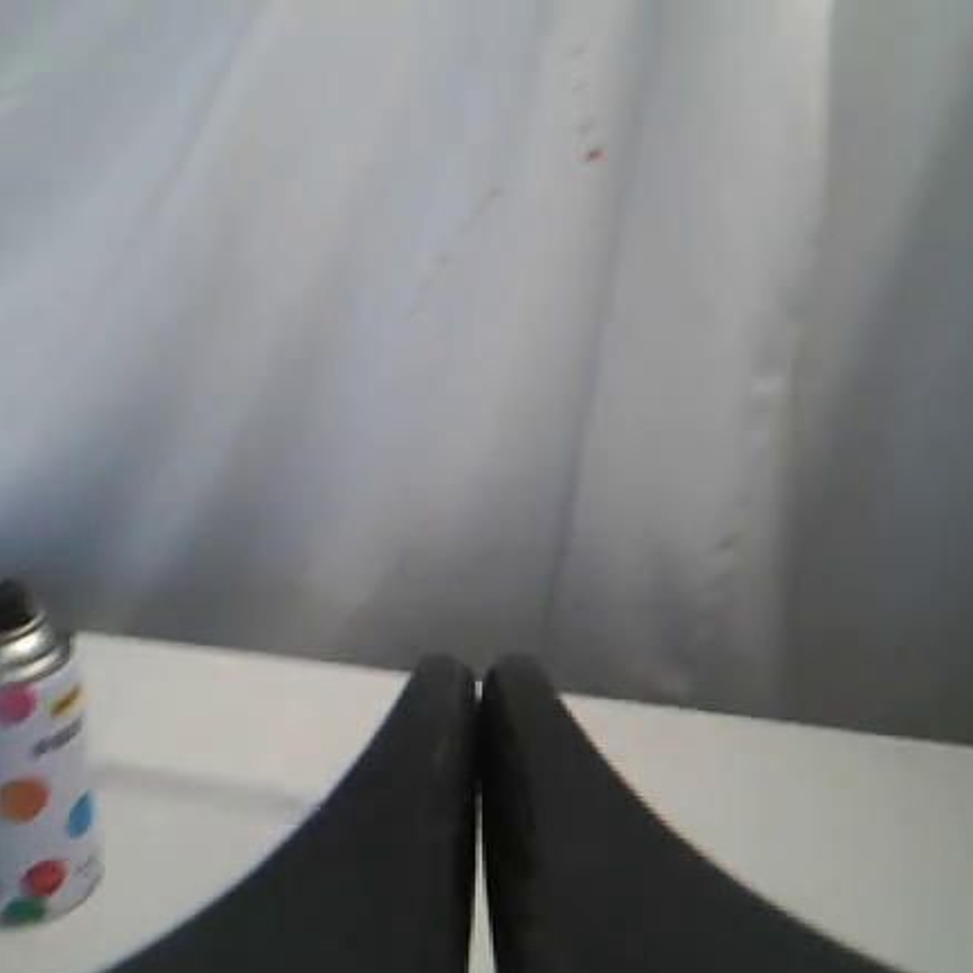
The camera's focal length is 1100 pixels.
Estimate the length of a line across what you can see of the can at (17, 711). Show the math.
Physical span ≈ 16.8 cm
Opposite edges: (1, 584), (43, 918)
Span in pixels = √((43 - 1)² + (918 - 584)²) = 337 px
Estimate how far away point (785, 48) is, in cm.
76.2
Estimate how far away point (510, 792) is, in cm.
8.7
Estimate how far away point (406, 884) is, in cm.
7.2
